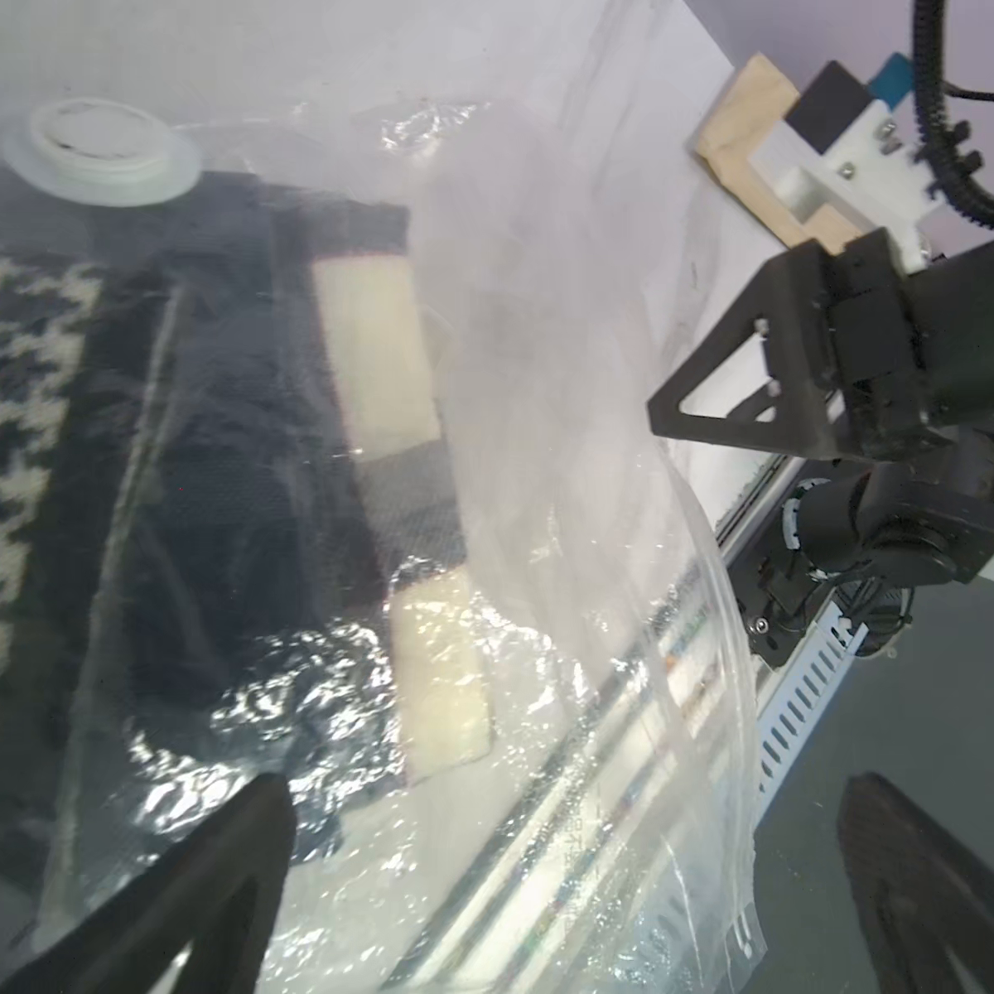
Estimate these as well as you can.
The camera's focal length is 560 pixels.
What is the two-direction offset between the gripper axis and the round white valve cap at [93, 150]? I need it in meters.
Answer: left 0.164 m / up 0.099 m
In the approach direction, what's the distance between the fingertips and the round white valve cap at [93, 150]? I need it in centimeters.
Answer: 15.3 cm
